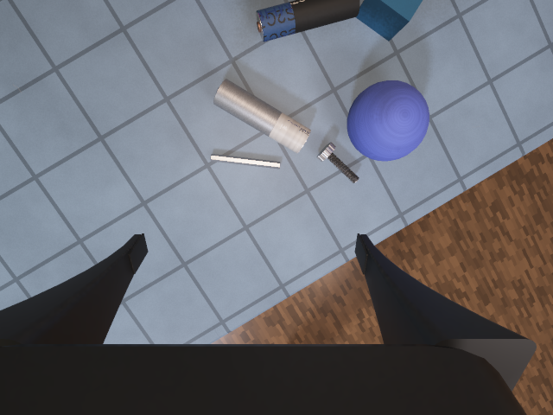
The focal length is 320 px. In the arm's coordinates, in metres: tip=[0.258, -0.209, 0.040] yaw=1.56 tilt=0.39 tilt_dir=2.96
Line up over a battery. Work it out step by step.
Battery: at (261, 116)
Where the gripper would land: (251, 212)
Gap right in the image: about 0.006 m
Gap up in the image: about 0.065 m
Image right, in the arm's axes = (cos(yaw), sin(yaw)) = (cos(1.56), sin(1.56)) = (0.011, 1.000)
Image up, in the arm's axes = (-sin(yaw), cos(yaw)) = (-1.000, 0.011)
Move = gap right * image right + gap up * image up = 0.006 * (0.011, 1.000) + 0.065 * (-1.000, 0.011) = (-0.065, 0.007) m
New position = tip + move = (0.258, -0.209) + (-0.065, 0.007) = (0.193, -0.202) m
Distance to move = sqrt((-0.065)^2 + 0.007^2) = 0.065 m
Lined up already (within 0.02 m)? 0.065 >= 0.02, so no
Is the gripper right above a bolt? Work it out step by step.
Bolt: at (336, 162)
Where the gripper would land: (251, 212)
Gap right in the image: about 0.059 m
Gap up in the image: about 0.037 m
Image right, in the arm's axes = (cos(yaw), sin(yaw)) = (cos(1.56), sin(1.56)) = (0.011, 1.000)
Image up, in the arm's axes = (-sin(yaw), cos(yaw)) = (-1.000, 0.011)
Move = gap right * image right + gap up * image up = 0.059 * (0.011, 1.000) + 0.037 * (-1.000, 0.011) = (-0.036, 0.059) m
New position = tip + move = (0.258, -0.209) + (-0.036, 0.059) = (0.222, -0.150) m
Distance to move = sqrt((-0.036)^2 + 0.059^2) = 0.069 m
Lined up (within 0.02 m)? 0.069 >= 0.02, so no
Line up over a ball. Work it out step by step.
Ball: at (388, 120)
Where the gripper would land: (251, 212)
Gap right in the image: about 0.078 m
Gap up in the image: about 0.059 m
Image right, in the arm's axes = (cos(yaw), sin(yaw)) = (cos(1.56), sin(1.56)) = (0.011, 1.000)
Image up, in the arm's axes = (-sin(yaw), cos(yaw)) = (-1.000, 0.011)
Move = gap right * image right + gap up * image up = 0.078 * (0.011, 1.000) + 0.059 * (-1.000, 0.011) = (-0.058, 0.079) m
New position = tip + move = (0.258, -0.209) + (-0.058, 0.079) = (0.200, -0.130) m
Distance to move = sqrt((-0.058)^2 + 0.079^2) = 0.098 m
Lined up already (within 0.02 m)? 0.098 >= 0.02, so no
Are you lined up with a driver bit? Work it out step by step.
Driver bit: at (244, 161)
Where the gripper would land: (251, 212)
Gap right in the image: about -0.004 m
Gap up in the image: about 0.037 m
Image right, in the arm's axes = (cos(yaw), sin(yaw)) = (cos(1.56), sin(1.56)) = (0.011, 1.000)
Image up, in the arm's axes = (-sin(yaw), cos(yaw)) = (-1.000, 0.011)
Move = gap right * image right + gap up * image up = -0.004 * (0.011, 1.000) + 0.037 * (-1.000, 0.011) = (-0.037, -0.004) m
New position = tip + move = (0.258, -0.209) + (-0.037, -0.004) = (0.221, -0.213) m
Distance to move = sqrt((-0.037)^2 + (-0.004)^2) = 0.037 m
Lined up (within 0.02 m)? 0.037 >= 0.02, so no
